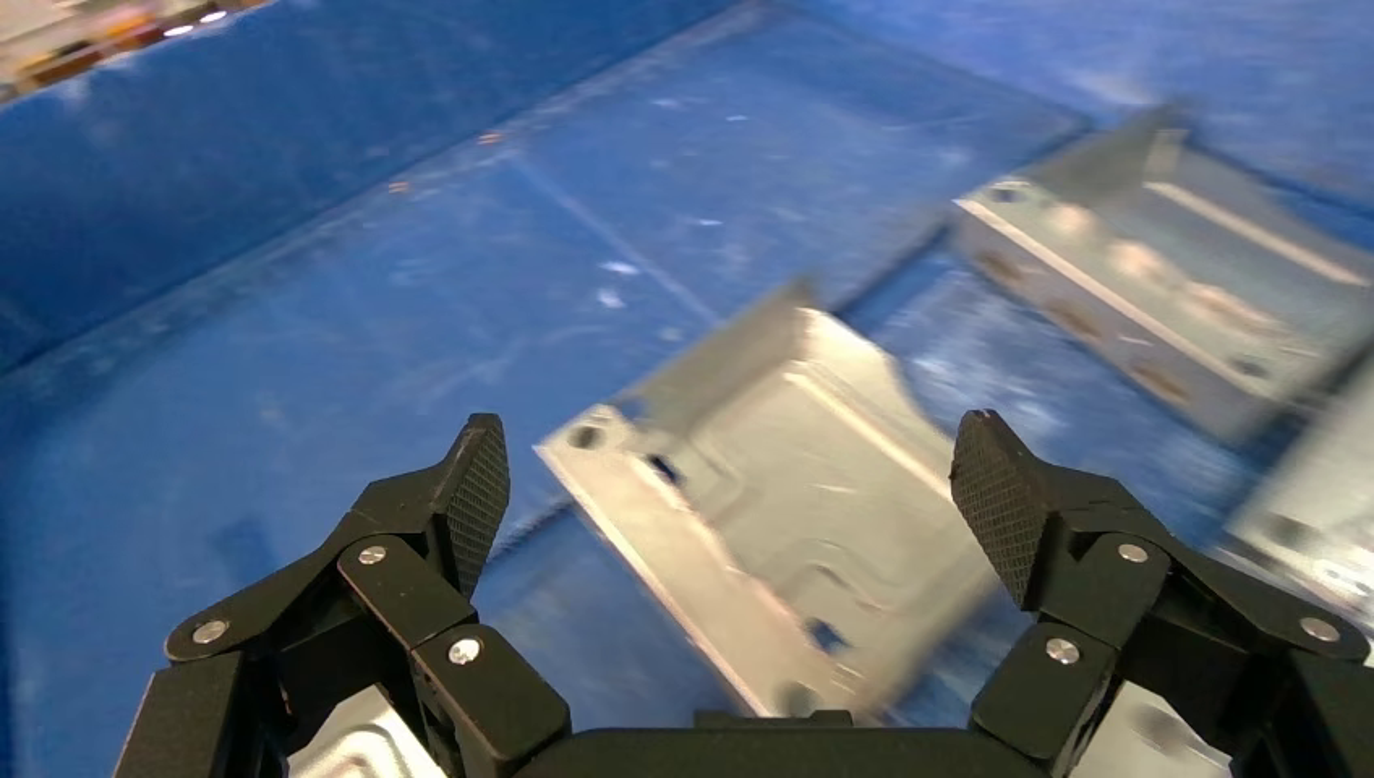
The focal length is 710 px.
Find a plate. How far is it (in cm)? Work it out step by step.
Position in the image: (793, 519)
Edge pixels: (677, 358), (921, 667)
Size in the image = √((921 - 677)² + (667 - 358)²) = 394 px
Real size ≈ 11.5 cm
Distance = focal length × real size / size in the image = 710 × 11.5 / 394 = 20.7 cm
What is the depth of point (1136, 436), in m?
0.206
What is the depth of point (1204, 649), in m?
0.096
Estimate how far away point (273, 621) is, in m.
0.093
